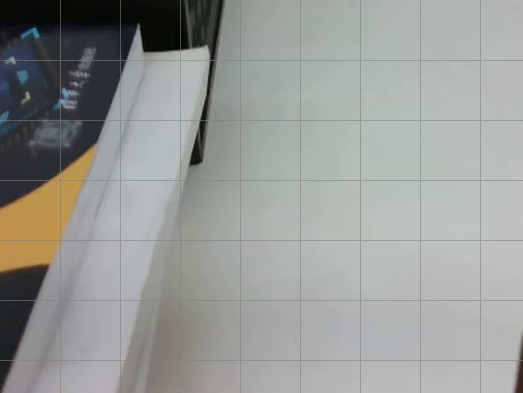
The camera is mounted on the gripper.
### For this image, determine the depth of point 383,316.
roughly 313 mm

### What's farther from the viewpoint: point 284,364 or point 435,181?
point 435,181

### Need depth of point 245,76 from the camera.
roughly 429 mm

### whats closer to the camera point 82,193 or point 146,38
point 82,193

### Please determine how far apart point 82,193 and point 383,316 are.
roughly 130 mm

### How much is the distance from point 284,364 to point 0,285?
roughly 117 mm

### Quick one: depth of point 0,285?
roughly 219 mm

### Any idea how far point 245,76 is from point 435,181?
roughly 122 mm

